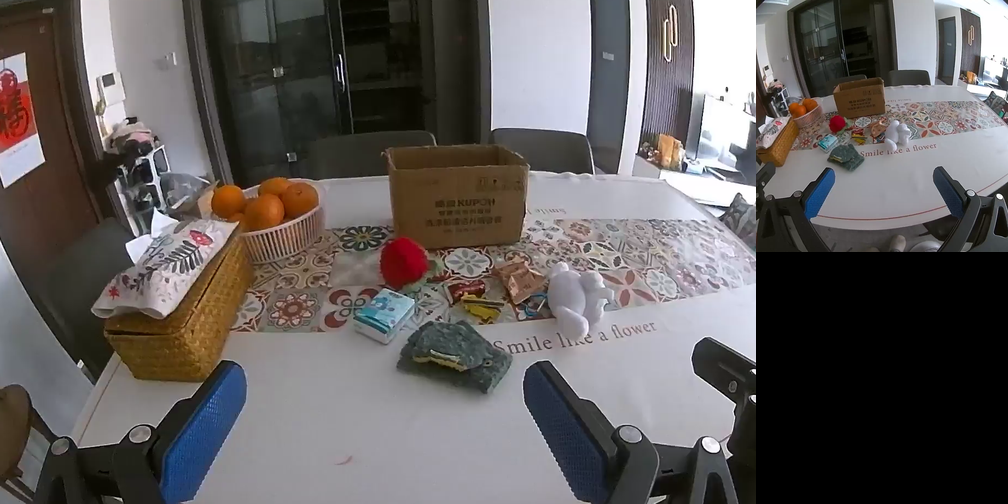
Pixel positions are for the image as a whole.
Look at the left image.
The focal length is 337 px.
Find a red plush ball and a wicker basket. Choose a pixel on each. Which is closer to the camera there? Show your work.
Red plush ball: pixel (404, 261), depth ≈ 48.0 cm
Wicker basket: pixel (184, 329), depth ≈ 34.2 cm
Depths: 34.2 < 48.0
Closer: wicker basket
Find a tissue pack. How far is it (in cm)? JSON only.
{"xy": [385, 315], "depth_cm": 43.0}
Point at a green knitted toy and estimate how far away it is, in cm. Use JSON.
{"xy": [455, 357], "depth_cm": 35.8}
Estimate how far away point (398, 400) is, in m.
0.36
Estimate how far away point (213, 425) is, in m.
0.08
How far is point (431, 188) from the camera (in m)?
0.52
